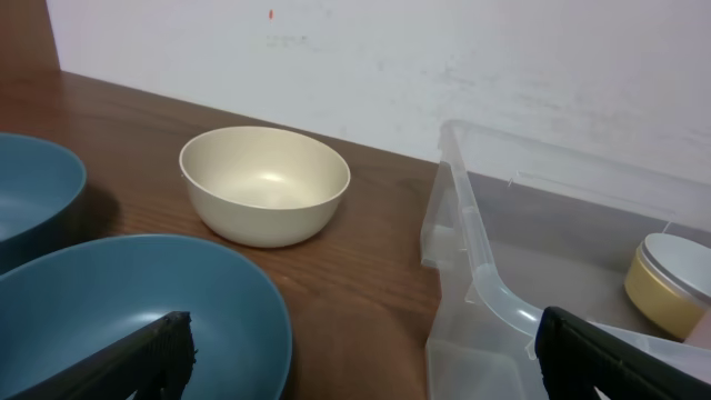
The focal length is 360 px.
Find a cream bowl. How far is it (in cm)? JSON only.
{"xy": [268, 178], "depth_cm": 43.8}
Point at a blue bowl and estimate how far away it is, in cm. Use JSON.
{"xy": [87, 293], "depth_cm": 24.1}
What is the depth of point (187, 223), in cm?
36.0
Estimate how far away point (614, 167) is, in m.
0.383
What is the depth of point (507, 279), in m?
0.387
